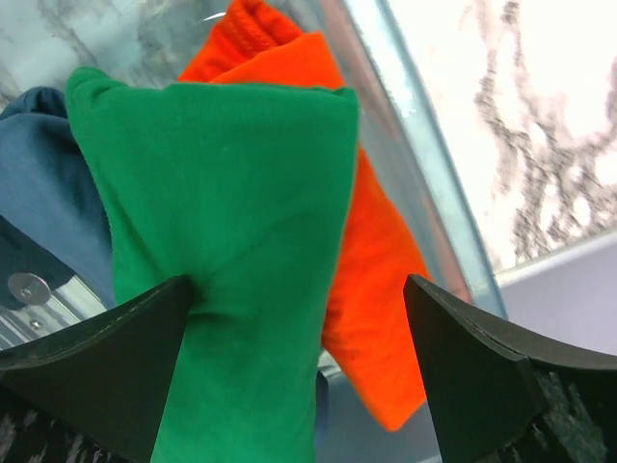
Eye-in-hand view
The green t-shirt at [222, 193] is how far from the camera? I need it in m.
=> 0.13
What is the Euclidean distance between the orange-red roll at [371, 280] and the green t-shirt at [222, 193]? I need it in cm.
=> 10
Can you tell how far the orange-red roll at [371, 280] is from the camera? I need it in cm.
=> 20
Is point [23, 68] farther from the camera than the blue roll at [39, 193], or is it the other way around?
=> point [23, 68]
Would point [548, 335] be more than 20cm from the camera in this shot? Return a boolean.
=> true
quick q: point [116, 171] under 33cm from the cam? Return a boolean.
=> true
